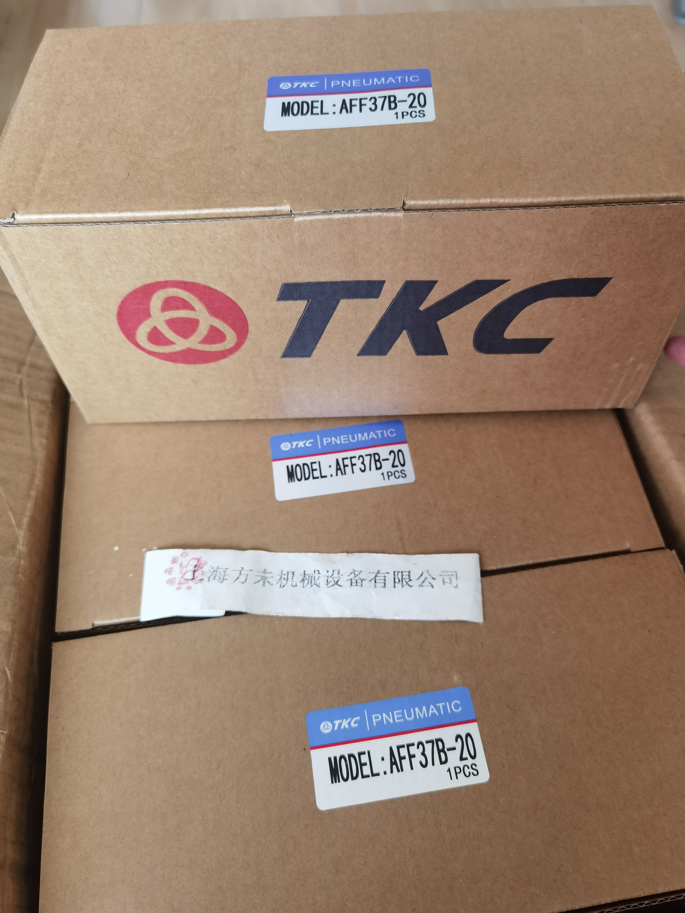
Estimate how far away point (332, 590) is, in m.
0.411
